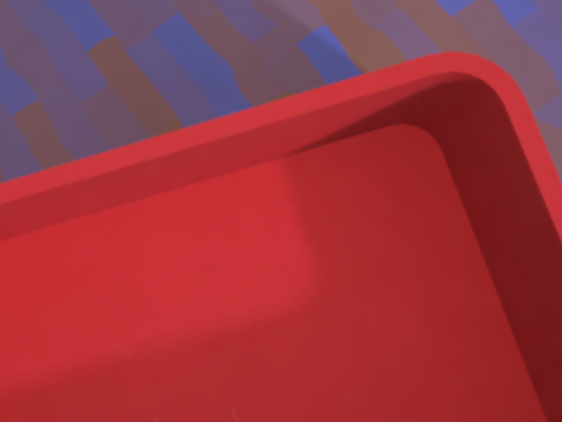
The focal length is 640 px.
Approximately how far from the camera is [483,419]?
0.224m

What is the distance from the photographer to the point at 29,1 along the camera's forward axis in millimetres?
235

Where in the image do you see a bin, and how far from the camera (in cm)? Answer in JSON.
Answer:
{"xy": [237, 389], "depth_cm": 21.8}

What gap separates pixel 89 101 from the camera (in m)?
0.231

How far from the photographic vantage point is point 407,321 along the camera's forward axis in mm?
226

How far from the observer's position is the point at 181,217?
0.736 ft

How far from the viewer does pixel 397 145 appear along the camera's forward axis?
0.771 ft
